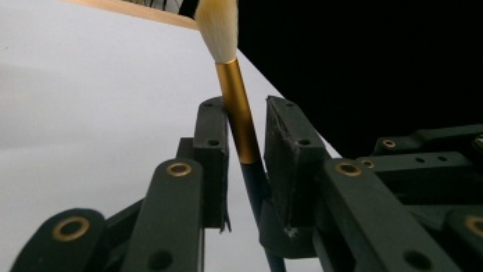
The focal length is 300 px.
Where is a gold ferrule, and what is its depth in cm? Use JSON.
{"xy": [236, 104], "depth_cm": 8.0}
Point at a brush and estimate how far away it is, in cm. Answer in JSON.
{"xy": [215, 13], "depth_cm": 7.5}
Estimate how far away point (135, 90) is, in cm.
29.8
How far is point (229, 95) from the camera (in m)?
0.089
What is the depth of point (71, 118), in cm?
22.9
